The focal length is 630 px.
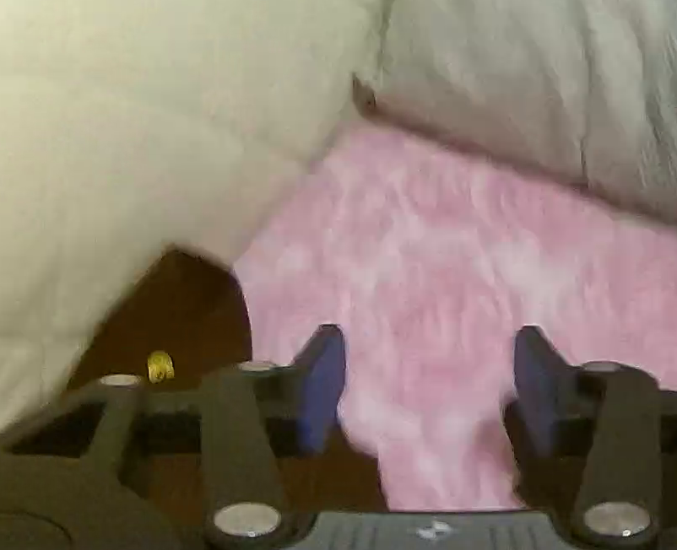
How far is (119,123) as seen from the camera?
1.324 ft

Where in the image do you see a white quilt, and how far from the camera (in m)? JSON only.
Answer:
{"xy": [49, 120], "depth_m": 0.368}

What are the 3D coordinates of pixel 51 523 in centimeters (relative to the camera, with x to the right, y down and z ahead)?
(-3.4, 2.9, 6.4)

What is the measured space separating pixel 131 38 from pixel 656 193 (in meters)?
0.419

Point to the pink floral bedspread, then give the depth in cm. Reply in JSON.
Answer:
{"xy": [529, 272], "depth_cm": 45.6}

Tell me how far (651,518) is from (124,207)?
0.400 m

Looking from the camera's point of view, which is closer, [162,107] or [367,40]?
[162,107]

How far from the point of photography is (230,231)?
0.500 m

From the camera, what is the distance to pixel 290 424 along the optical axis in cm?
10.1

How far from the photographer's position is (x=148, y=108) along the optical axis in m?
0.421

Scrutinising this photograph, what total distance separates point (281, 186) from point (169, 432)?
461mm

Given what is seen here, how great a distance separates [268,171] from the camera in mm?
531

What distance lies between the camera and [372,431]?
39.9cm

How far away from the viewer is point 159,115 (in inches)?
16.90

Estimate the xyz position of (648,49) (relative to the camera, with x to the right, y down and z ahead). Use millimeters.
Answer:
(239, -175, 429)

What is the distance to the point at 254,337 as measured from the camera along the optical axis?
0.458 meters

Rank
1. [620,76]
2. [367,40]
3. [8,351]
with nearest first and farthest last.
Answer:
[8,351]
[620,76]
[367,40]

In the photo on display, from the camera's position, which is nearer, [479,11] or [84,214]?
[84,214]

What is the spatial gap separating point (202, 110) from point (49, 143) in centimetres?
12.9
